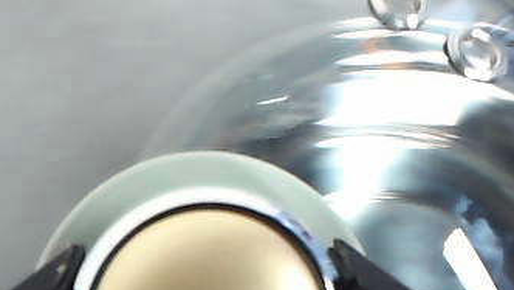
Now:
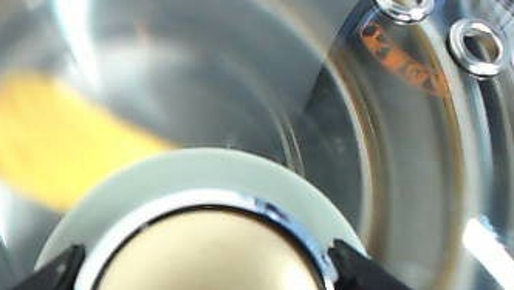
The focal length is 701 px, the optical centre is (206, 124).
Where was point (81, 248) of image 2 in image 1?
on the gripper
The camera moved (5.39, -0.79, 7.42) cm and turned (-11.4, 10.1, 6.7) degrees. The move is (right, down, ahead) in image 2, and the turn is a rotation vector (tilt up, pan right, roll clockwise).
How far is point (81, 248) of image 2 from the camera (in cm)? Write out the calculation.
Same point in image 1: it moves with the camera, so can't triangulate
Depth by eye ≈ 11.6 cm
